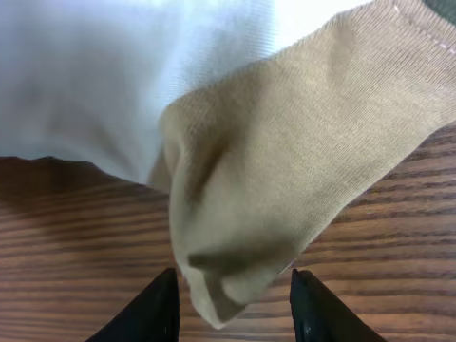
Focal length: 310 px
How far does the arm still need to advance before the fingertips are even with the tan sleeve near (322, 162)? No need to be exact.
1 cm
Across and up/down, how far is the tan sleeve near (322, 162) from where the TCP is pointing?
Options: 2 cm left, then 4 cm up | 2 cm left, then 4 cm down | 2 cm right, then 4 cm up | 2 cm right, then 4 cm down
2 cm right, then 4 cm up
